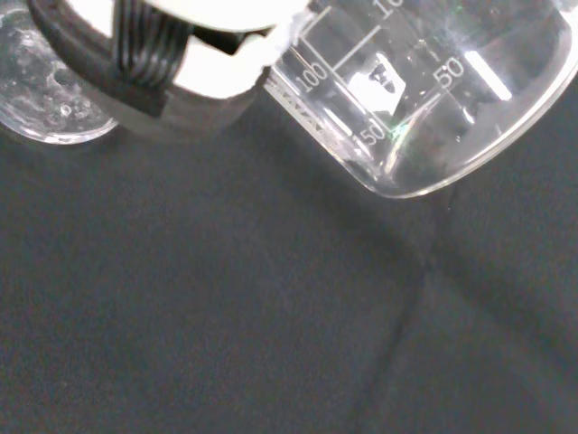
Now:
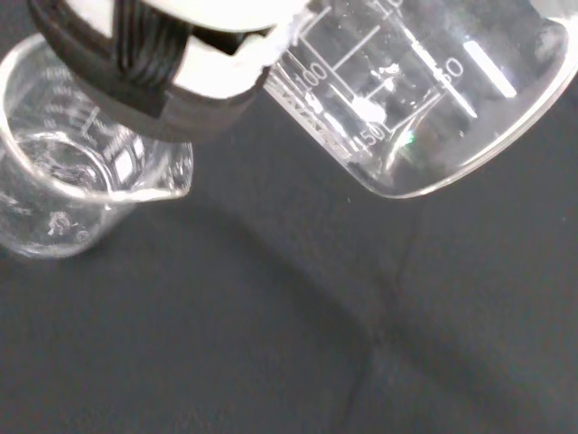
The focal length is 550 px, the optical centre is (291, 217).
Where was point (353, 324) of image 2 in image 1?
[402, 245]
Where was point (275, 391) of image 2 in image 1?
[316, 312]
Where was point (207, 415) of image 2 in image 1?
[240, 334]
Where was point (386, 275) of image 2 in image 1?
[439, 194]
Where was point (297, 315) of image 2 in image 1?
[340, 231]
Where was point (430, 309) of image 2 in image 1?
[487, 235]
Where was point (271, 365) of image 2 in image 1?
[311, 285]
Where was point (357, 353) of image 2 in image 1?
[406, 277]
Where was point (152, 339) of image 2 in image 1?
[178, 247]
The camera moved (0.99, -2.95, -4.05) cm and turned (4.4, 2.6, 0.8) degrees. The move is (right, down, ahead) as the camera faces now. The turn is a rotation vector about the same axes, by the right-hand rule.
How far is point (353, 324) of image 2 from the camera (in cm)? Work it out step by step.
Match in image 1: (402, 245)
Lens distortion: small
Without the rotation = (402, 245) rotated by (-4.4, -2.6, -0.8) degrees = (378, 286)
Disparity in y = 286 - 324 = -38 px
Pixels from centre = 286 - 217 = 69 px
Depth = (focal length * move down - pixels from centre * move ahead) / disparity = (550 * (-2.95) - 69 * (-4.05)) / (-38) = (-1622.5 - (-279.45)) / (-38) = -1343.05 / (-38) = 35.3 cm
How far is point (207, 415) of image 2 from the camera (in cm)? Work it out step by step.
Match in image 1: (240, 334)
Lens distortion: small
Without the rotation = (240, 334) rotated by (-4.4, -2.6, -0.8) degrees = (215, 381)
Disparity in y = 381 - 415 = -34 px
Pixels from centre = 381 - 217 = 164 px
Depth = (focal length * move down - pixels from centre * move ahead) / disparity = (550 * (-2.95) - 164 * (-4.05)) / (-34) = (-1622.5 - (-664.2)) / (-34) = -958.3 / (-34) = 28.2 cm
